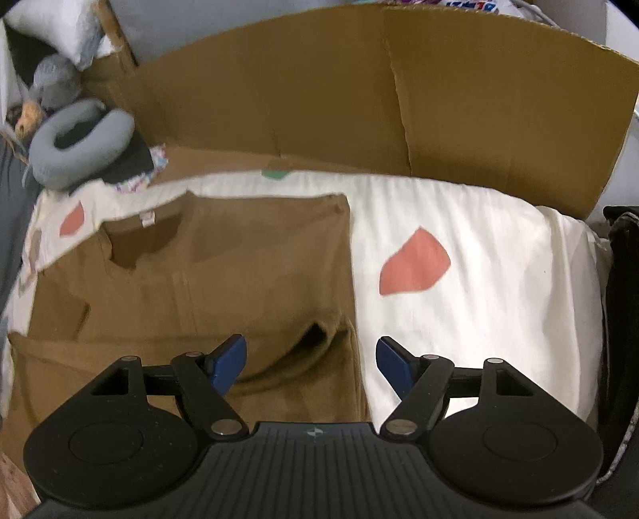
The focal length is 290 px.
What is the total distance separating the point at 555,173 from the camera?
21.6 cm

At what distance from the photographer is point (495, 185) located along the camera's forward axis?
28.3cm

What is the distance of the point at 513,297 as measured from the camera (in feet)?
0.704

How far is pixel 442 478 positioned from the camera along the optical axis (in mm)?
39

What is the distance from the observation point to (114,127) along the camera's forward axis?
464mm

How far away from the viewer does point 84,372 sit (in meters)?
0.268

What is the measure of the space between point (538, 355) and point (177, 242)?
0.407 meters

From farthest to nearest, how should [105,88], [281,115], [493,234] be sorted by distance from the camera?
[105,88] → [281,115] → [493,234]

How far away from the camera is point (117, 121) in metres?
0.471

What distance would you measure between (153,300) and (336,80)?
0.334 metres

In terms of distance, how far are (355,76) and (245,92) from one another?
0.185 metres

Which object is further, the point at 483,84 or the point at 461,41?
the point at 483,84

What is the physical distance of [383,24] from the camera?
188mm

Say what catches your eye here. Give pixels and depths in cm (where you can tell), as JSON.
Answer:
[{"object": "white pillow", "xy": [55, 28]}, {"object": "white bedsheet", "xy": [499, 255], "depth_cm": 23.7}, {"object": "grey U-shaped neck pillow", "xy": [76, 145]}]

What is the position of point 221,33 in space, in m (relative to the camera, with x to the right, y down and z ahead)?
(-0.135, -0.328, 0.302)

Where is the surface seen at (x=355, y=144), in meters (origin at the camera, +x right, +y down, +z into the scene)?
(0.050, -0.159, 0.359)

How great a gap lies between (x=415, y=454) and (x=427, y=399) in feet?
0.069

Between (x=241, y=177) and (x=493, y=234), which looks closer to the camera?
(x=493, y=234)
